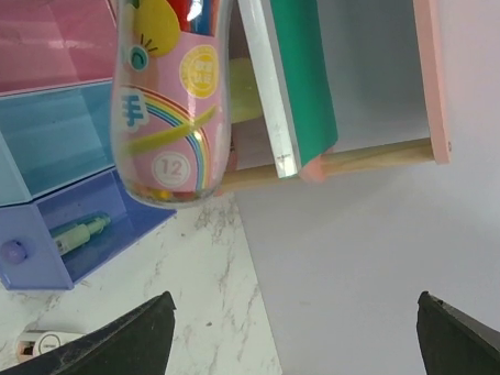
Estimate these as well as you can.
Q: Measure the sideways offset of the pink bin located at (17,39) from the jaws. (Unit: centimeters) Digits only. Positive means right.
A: -25.7
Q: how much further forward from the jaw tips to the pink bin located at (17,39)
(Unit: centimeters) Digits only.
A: 32.0
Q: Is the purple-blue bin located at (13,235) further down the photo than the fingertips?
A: no
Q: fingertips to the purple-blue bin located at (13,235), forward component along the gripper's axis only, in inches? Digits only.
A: 5.7
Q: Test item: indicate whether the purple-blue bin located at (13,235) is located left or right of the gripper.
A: left
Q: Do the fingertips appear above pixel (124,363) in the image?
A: yes
